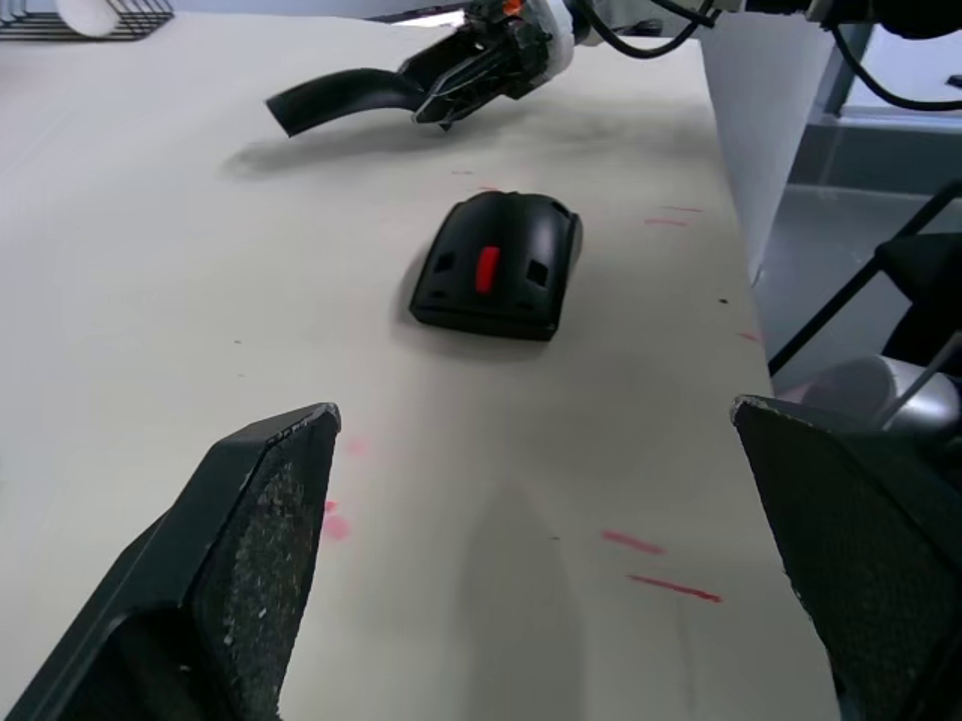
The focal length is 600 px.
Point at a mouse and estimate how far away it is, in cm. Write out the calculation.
Location: (505, 248)
Edges: (432, 243), (566, 283)
Size in pixels = √((566 − 432)² + (283 − 243)²) = 140 px
Real size ≈ 5.8 cm
Depth = focal length × real size / size in pixels = 600 × 5.8 / 140 = 24.9 cm
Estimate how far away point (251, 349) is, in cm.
23.5
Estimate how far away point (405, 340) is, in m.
0.24
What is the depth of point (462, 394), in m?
0.21
